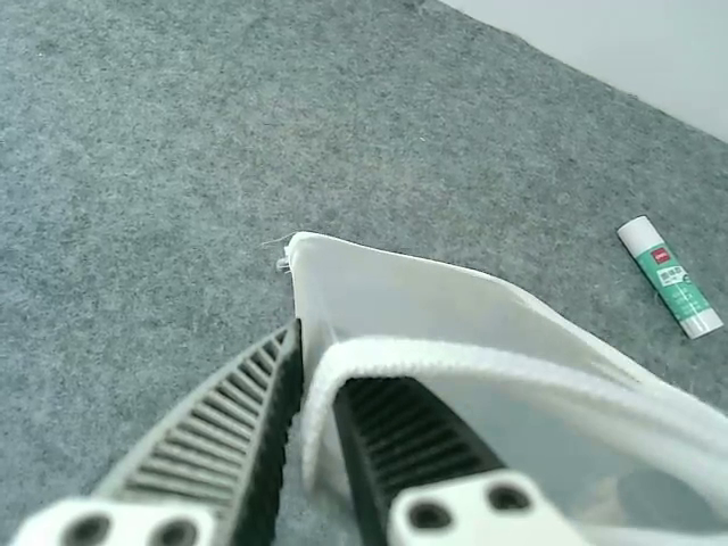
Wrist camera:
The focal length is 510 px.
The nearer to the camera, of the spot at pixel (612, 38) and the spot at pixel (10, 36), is the spot at pixel (10, 36).
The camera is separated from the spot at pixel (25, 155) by 0.314 m.
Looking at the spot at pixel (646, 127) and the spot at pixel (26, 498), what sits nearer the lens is the spot at pixel (26, 498).
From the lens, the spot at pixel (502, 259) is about 0.350 m away.
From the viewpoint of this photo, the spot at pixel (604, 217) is 0.377 m away.
